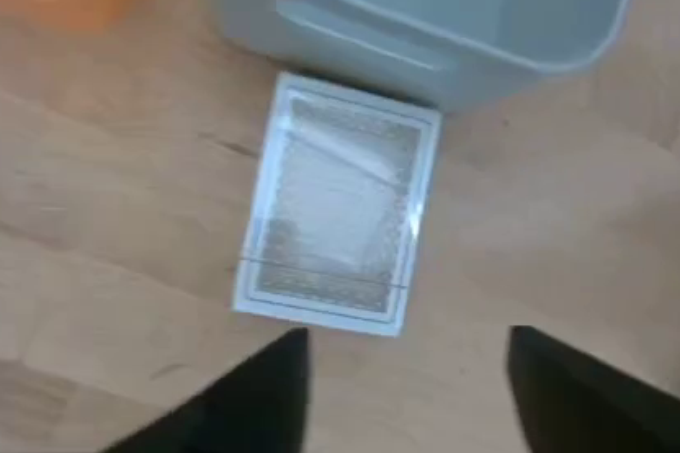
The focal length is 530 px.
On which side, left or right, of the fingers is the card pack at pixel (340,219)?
Left.
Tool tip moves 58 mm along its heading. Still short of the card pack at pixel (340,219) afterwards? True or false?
True.
